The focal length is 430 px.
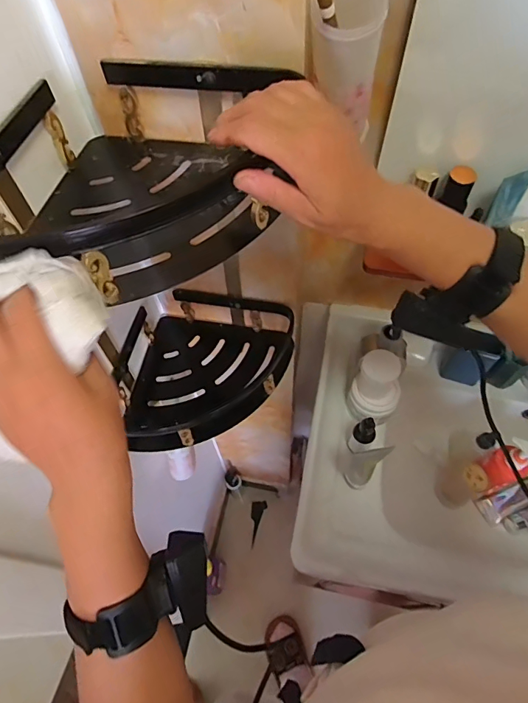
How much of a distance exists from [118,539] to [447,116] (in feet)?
1.80

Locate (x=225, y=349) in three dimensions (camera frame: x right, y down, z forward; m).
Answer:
(-0.059, -0.003, 0.659)

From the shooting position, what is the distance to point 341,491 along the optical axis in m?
0.71

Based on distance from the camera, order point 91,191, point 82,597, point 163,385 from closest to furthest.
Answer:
point 82,597 < point 91,191 < point 163,385

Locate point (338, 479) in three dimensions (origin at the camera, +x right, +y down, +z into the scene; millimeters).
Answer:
(124, 213, 723)

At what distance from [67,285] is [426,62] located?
0.45 m

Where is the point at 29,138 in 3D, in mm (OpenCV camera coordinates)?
(-194, -176, 358)

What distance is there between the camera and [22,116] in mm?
340

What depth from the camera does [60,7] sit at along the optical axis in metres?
0.34

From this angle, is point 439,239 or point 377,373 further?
point 377,373

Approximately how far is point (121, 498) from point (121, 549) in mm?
36

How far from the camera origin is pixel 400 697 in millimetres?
267

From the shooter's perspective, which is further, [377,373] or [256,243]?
[377,373]

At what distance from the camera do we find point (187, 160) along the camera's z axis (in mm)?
403

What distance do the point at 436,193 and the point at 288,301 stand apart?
0.768 ft

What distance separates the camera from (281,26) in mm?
322

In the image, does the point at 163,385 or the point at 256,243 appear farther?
the point at 163,385

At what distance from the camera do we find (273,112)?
0.29 meters

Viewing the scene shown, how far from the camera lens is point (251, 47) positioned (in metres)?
0.34

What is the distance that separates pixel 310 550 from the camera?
65.5 cm

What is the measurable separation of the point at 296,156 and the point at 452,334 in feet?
0.65

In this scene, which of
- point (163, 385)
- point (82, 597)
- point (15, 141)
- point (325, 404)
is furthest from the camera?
point (325, 404)

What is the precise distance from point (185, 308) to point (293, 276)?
0.586ft
